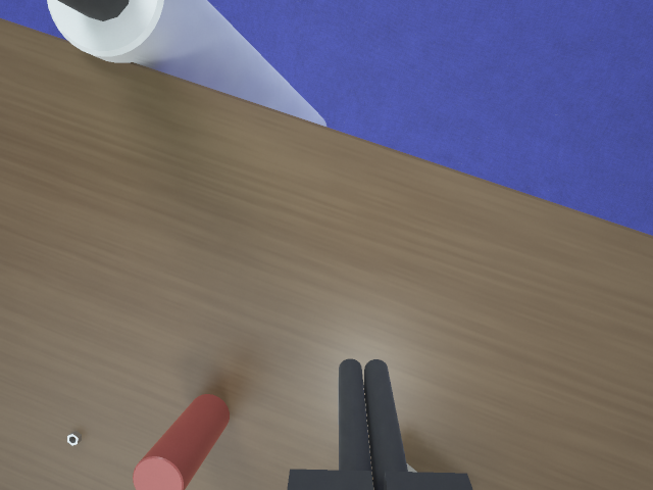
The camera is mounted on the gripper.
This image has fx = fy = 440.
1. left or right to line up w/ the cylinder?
To center on the cylinder, the arm must translate left.
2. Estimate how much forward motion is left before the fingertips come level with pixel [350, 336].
The forward offset of pixel [350, 336] from the gripper's fingertips along the tool axis is 6.7 inches.
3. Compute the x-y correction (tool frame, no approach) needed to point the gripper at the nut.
The lateral and vertical move bringing the gripper in line with the nut is 9.3 inches left and 7.2 inches down.
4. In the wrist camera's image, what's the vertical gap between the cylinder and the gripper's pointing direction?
According to the wrist camera, the cylinder sits relative to the claw's center line at 4.9 inches down.
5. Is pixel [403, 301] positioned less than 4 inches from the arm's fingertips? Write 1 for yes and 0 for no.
0
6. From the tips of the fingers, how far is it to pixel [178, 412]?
Straight-line range from the fingertips to pixel [178, 412]: 10.6 inches.
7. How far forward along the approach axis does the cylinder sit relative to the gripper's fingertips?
Measured along the approach axis, the fingertips are short of the cylinder by 4.2 inches.
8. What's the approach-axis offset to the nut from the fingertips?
Measured along the approach axis, the fingertips are short of the nut by 7.1 inches.
